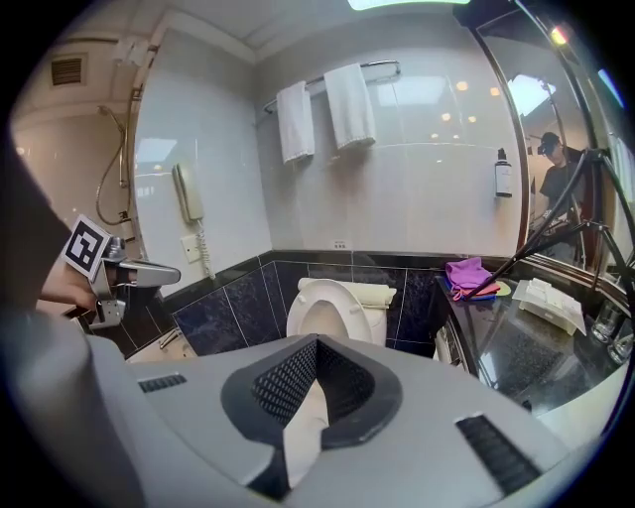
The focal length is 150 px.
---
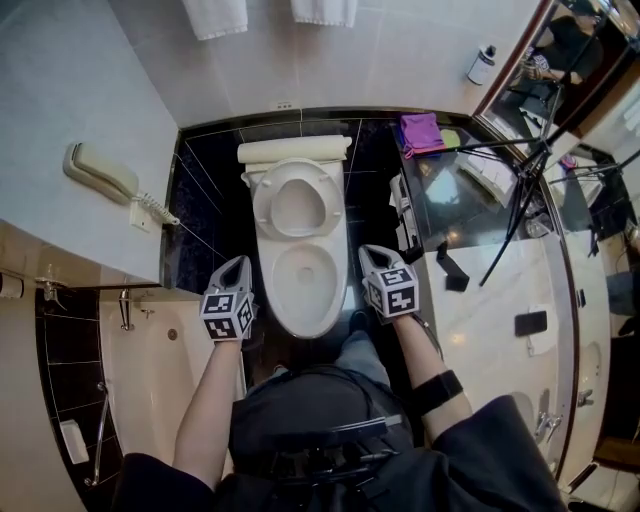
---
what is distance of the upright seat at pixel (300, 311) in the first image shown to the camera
0.586 m
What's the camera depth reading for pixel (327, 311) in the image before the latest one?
0.540 m
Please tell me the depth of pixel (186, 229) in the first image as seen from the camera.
0.425 m
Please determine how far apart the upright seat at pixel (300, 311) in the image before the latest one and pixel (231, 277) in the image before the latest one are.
0.338 m
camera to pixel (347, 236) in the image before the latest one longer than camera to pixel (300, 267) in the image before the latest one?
No
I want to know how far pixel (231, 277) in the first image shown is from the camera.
0.611 m
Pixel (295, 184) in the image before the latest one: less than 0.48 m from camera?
No
